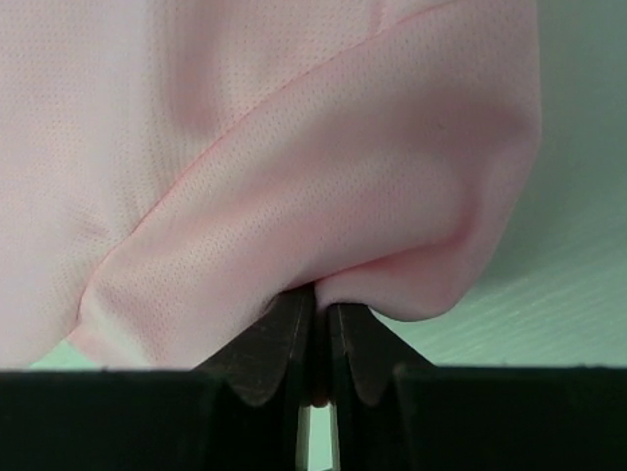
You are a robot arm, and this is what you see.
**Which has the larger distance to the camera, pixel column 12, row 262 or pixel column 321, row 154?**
pixel column 12, row 262

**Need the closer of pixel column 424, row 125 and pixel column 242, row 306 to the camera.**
pixel column 424, row 125

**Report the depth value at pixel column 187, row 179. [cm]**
13.0

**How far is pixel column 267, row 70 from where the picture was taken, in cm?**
11.1

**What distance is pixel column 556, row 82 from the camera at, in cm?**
10.1

